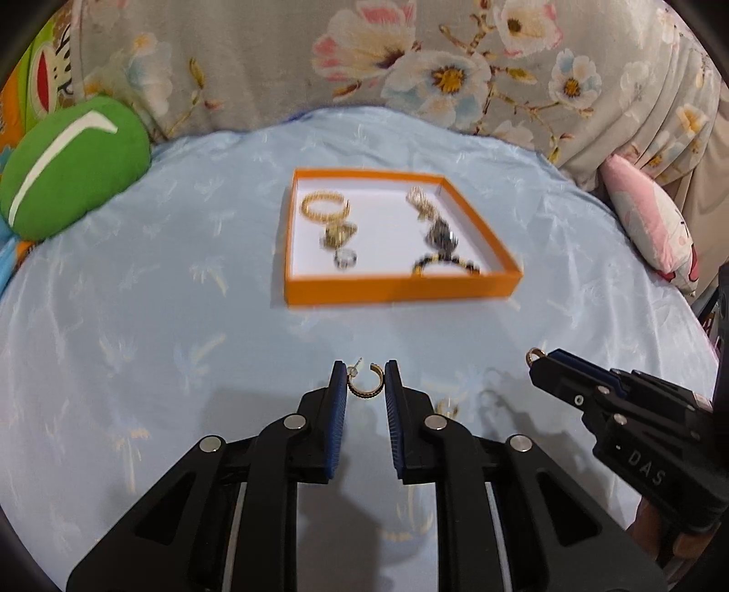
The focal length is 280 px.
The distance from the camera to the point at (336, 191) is 34 cm.
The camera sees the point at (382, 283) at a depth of 20 cm.
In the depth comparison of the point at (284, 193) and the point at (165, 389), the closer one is the point at (165, 389).
